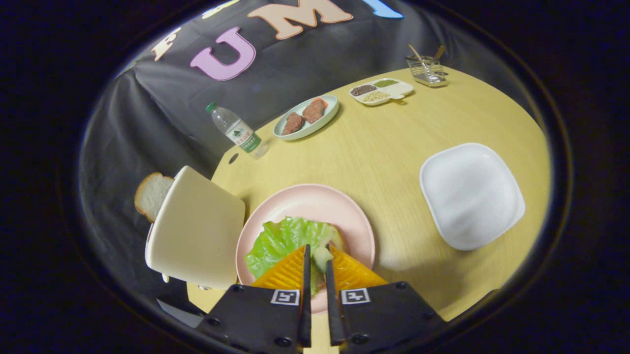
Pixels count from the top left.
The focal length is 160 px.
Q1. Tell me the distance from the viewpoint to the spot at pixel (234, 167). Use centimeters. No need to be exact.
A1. I'd estimate 51 cm.

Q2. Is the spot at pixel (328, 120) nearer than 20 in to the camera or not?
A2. yes

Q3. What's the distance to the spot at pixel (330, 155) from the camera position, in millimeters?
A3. The camera is 299 mm from the spot at pixel (330, 155).

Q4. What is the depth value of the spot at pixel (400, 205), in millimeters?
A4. Roughly 178 mm from the viewpoint.

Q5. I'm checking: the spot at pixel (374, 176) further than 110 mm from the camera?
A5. yes

